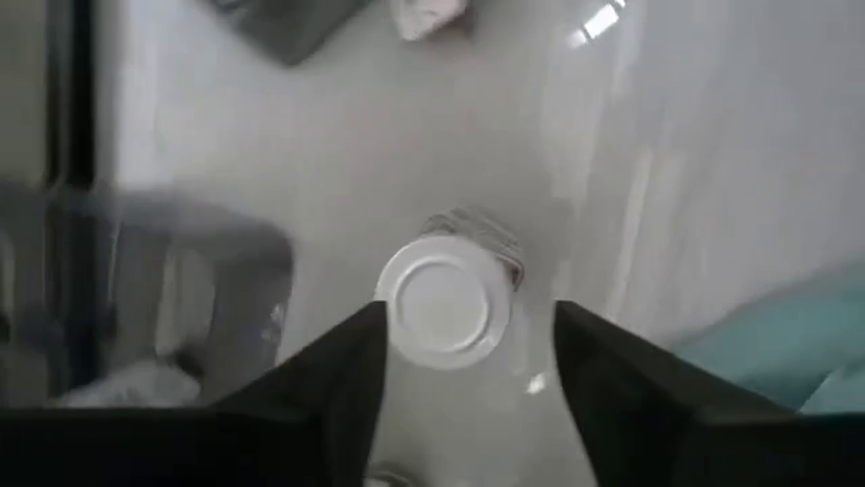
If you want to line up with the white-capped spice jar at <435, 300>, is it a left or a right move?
Left.
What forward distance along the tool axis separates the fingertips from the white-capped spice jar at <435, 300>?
2.7 cm.
